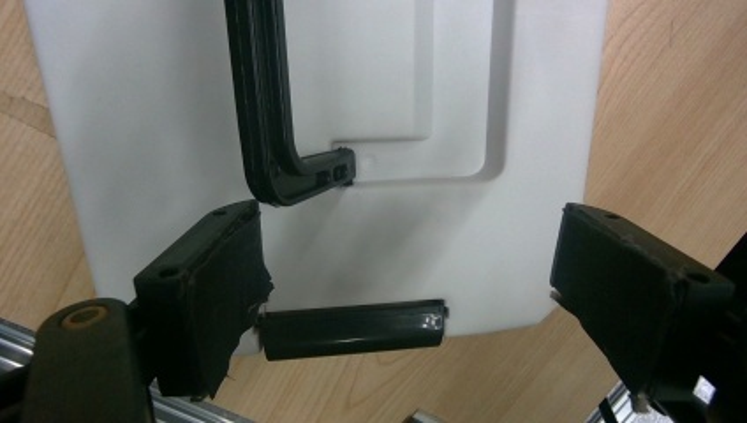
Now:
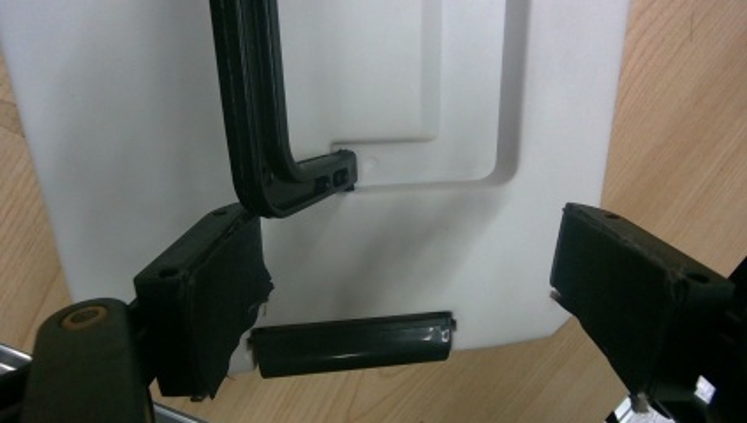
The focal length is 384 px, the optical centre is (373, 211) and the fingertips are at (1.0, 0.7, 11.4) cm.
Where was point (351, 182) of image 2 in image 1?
[350, 177]
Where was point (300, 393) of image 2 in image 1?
[303, 379]
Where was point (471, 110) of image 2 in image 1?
[461, 111]
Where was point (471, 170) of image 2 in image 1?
[461, 167]
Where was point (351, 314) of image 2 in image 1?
[349, 301]
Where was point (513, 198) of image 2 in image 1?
[502, 193]
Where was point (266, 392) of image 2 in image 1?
[271, 377]
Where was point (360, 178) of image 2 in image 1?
[358, 174]
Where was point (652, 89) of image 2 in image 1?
[635, 92]
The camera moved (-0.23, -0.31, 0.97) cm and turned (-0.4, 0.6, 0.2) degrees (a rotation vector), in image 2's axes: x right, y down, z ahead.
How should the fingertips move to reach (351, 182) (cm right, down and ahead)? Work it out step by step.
Match in image 1: (350, 177)
Lens distortion: small
Without the rotation = (350, 177) rotated by (0.4, -0.6, -0.2) degrees = (346, 174)
Shift in y = 174 - 182 = -8 px, too small to triangulate
Depth ≈ 11.4 cm
Right of the camera = (x - centre x) · depth / focal length = (351 - 373) · 11.4 / 384 = -0.7 cm
Down from the camera = (y - centre y) · depth / focal length = (182 - 211) · 11.4 / 384 = -0.9 cm
From the fingertips = (right, down, depth) - fingertips = (-0.7, -0.9, 11.4) - (1.0, 0.7, 11.4) = (-1.7, -1.6, 0.0) cm
If I closed now, would that point be between the fingertips? maybe
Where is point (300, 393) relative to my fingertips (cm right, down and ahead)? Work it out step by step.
Match in image 1: (303, 379)
Lens distortion: small
Without the rotation = (303, 379) rotated by (0.4, -0.6, -0.2) degrees = (300, 376)
Shift in y = 376 - 393 = -17 px
Pixels from centre = 376 - 211 = 165 px
Depth = (focal length · move down - pixels from centre · move ahead) / shift = (384 · (-0.31) - 165 · 0.97) / (-17) = (-119.04 - 160.05) / (-17) = -279.09 / (-17) = 16.4 cm
Right of the camera = (x - centre x) · depth / focal length = (300 - 373) · 16.4 / 384 = -3.1 cm
Down from the camera = (y - centre y) · depth / focal length = (393 - 211) · 16.4 / 384 = 7.8 cm
From the fingertips = (right, down, depth) - fingertips = (-3.1, 7.8, 16.4) - (1.0, 0.7, 11.4) = (-4.1, 7.1, 5.0) cm
If I closed now, would that point be between the fingertips? no
